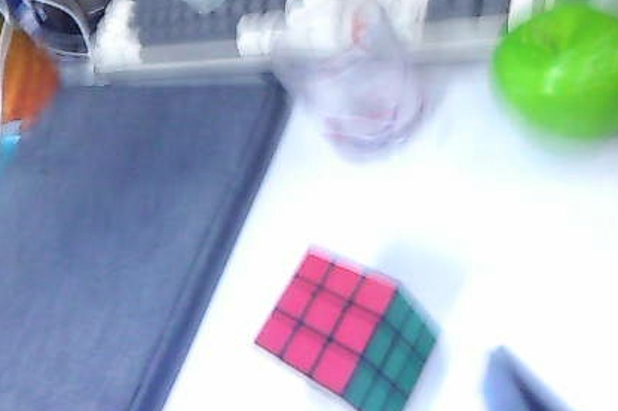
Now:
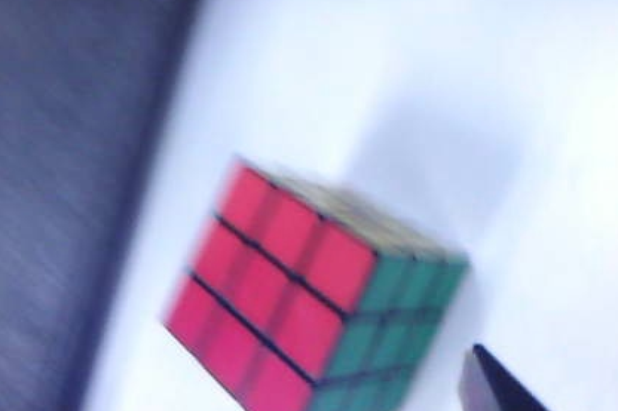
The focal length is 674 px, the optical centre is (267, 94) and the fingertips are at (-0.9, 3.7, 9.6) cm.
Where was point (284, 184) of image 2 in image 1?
[339, 262]
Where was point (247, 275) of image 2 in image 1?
[315, 306]
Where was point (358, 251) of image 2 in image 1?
[385, 289]
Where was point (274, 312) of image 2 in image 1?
[335, 323]
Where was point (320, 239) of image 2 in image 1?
[361, 287]
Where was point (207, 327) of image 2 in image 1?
[287, 337]
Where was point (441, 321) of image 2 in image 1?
[421, 371]
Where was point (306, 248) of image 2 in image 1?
[354, 290]
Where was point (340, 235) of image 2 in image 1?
[374, 283]
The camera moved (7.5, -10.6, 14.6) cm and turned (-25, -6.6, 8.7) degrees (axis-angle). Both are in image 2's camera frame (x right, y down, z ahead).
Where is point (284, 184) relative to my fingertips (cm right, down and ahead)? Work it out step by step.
In image 1: (339, 262)
Lens distortion: small
With the camera's turn undone = (339, 262) rotated by (25, 6.6, -8.7) degrees = (421, -55)
Shift in y = -55 - 184 = -239 px
Pixels from centre = -55 - 94 = -149 px
Depth = (focal length · move down - pixels from centre · move ahead) / shift = (674 · (-10.6) - (-149) · 14.6) / (-239) = (-7144.4 - (-2175.4)) / (-239) = -4969 / (-239) = 20.8 cm
Right of the camera = (x - centre x) · depth / focal length = (284 - 267) · 20.8 / 674 = 0.5 cm
Down from the camera = (y - centre y) · depth / focal length = (184 - 94) · 20.8 / 674 = 2.8 cm
Offset = (right, down, depth) - fingertips = (0.5, 2.8, 20.8) - (-0.9, 3.7, 9.6) = (1.4, -0.9, 11.2) cm
If I closed now, would that point be between the fingertips? no
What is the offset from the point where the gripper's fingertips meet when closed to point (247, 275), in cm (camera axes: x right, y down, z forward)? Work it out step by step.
In image 1: (315, 306)
Lens distortion: small
With the camera's turn undone = (315, 306) rotated by (25, 6.6, -8.7) degrees = (401, -9)
Shift in y = -9 - 275 = -284 px
Pixels from centre = -9 - 94 = -103 px
Depth = (focal length · move down - pixels from centre · move ahead) / shift = (674 · (-10.6) - (-103) · 14.6) / (-284) = (-7144.4 - (-1503.8)) / (-284) = -5640.6 / (-284) = 19.9 cm
Right of the camera = (x - centre x) · depth / focal length = (247 - 267) · 19.9 / 674 = -0.6 cm
Down from the camera = (y - centre y) · depth / focal length = (275 - 94) · 19.9 / 674 = 5.3 cm
Offset = (right, down, depth) - fingertips = (-0.6, 5.3, 19.9) - (-0.9, 3.7, 9.6) = (0.3, 1.6, 10.3) cm
If I closed now, would that point be between the fingertips? no
